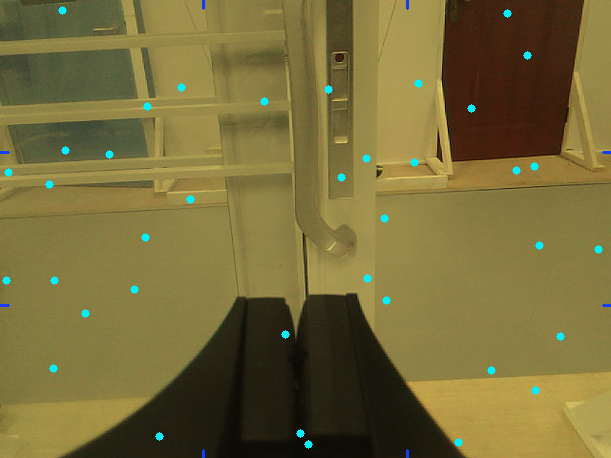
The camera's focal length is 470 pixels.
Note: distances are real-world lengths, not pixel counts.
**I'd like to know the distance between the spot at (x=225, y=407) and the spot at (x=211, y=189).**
Approximately 0.48 m.

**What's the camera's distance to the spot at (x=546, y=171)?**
Approximately 2.90 m.

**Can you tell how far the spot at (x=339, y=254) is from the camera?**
Approximately 0.54 m.

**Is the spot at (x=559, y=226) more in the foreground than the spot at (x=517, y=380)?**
No.

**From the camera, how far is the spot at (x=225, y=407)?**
Approximately 0.07 m.

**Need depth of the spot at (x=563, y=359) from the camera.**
Approximately 1.41 m.

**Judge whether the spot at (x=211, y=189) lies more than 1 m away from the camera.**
No.

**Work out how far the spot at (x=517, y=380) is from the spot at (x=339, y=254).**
Approximately 0.97 m.

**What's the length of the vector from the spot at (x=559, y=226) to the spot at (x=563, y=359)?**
Approximately 1.00 m.

